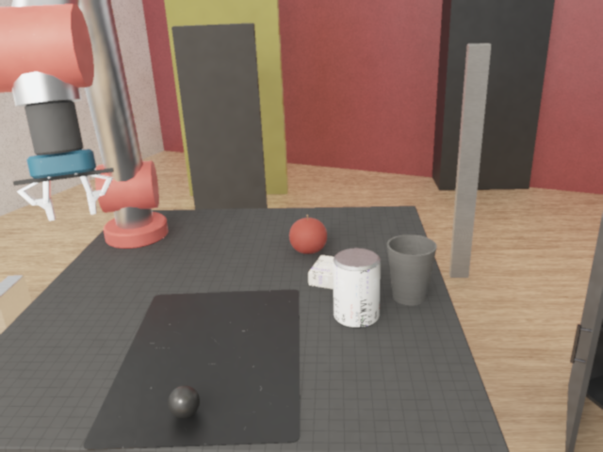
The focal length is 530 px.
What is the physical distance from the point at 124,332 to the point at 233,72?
1686 millimetres

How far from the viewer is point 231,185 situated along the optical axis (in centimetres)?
253.2

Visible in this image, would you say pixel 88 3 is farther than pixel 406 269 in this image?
Yes

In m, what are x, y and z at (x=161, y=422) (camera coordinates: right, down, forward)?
(-0.178, 0.250, 0.675)

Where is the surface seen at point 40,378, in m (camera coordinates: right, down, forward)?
(-0.376, 0.220, 0.767)

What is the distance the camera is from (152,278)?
103.2 cm

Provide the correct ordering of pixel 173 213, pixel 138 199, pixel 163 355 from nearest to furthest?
pixel 163 355 → pixel 138 199 → pixel 173 213

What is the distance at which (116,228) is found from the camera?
1.180m

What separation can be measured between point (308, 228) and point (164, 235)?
1.160 feet

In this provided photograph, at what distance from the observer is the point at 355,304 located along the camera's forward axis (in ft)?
2.718

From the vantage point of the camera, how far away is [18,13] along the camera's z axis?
2.149 feet

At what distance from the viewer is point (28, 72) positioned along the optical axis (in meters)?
0.666

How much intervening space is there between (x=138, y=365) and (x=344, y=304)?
0.324 meters

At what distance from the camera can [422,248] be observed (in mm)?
923

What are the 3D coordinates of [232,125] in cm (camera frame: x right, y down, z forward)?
(-31.5, -45.7, 241.7)

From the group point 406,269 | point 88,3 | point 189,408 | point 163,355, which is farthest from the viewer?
point 88,3

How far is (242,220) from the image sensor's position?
128.2 cm

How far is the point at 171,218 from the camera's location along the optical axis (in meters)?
1.311

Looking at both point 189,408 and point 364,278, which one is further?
point 364,278

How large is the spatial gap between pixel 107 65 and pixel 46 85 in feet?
1.127

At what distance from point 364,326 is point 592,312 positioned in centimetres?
89.6

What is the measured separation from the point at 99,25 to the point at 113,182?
0.317 metres

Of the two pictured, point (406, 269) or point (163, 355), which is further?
point (406, 269)
